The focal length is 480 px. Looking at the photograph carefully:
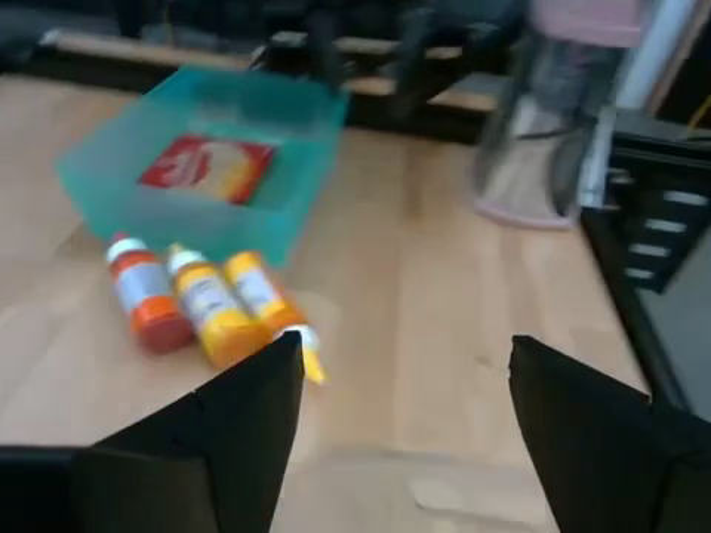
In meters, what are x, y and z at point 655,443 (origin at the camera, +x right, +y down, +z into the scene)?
(0.038, 0.023, 0.060)

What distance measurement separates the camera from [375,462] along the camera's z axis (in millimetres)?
293

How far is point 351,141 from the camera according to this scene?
607mm

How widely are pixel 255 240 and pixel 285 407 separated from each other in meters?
0.312

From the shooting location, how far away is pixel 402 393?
334 millimetres

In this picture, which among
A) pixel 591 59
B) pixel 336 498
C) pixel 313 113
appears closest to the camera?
pixel 336 498

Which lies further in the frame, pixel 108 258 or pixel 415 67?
pixel 415 67

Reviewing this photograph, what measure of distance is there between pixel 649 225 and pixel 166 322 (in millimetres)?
656

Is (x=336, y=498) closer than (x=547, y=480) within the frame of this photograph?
No

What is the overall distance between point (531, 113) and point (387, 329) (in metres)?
0.252

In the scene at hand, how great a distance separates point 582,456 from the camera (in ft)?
0.248

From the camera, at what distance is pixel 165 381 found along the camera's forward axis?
319mm

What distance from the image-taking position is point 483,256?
46.0 centimetres

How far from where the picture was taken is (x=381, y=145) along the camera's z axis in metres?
0.606

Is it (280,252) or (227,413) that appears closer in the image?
(227,413)

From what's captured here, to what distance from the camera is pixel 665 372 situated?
368 millimetres

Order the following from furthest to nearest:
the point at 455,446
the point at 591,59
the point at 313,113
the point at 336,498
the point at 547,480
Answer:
the point at 313,113 > the point at 591,59 > the point at 455,446 > the point at 336,498 > the point at 547,480

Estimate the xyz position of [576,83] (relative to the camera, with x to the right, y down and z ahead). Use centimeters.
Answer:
(19.9, -16.4, 42.8)

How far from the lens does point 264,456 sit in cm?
7.8

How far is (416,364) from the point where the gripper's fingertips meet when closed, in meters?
0.252

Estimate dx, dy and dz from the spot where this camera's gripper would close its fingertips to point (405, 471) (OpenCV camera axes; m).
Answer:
(0.019, 0.105, 0.182)

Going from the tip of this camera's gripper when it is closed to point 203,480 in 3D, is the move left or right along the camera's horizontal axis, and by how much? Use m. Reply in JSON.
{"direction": "left", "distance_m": 0.029}

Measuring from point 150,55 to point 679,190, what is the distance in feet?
2.523

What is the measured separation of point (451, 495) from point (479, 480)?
2.1 cm

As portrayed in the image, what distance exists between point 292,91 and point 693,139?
561 millimetres

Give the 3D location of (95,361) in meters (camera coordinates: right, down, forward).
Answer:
(-0.176, 0.065, 0.324)

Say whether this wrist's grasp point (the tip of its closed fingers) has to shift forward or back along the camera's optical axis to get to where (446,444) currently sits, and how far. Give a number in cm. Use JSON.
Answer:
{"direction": "forward", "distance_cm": 19.8}
